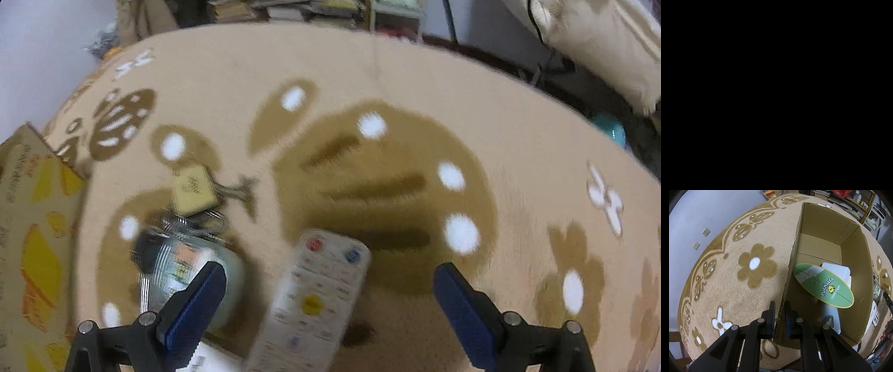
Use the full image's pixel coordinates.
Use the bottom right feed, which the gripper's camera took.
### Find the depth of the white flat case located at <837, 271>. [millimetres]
136 millimetres

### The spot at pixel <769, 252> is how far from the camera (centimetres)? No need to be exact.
22 centimetres

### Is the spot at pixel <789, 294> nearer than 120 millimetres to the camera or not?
no

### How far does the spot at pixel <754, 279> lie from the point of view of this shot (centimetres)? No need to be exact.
21 centimetres

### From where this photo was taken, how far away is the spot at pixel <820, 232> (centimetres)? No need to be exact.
18 centimetres

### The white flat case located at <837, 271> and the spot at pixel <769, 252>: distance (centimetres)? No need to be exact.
17 centimetres

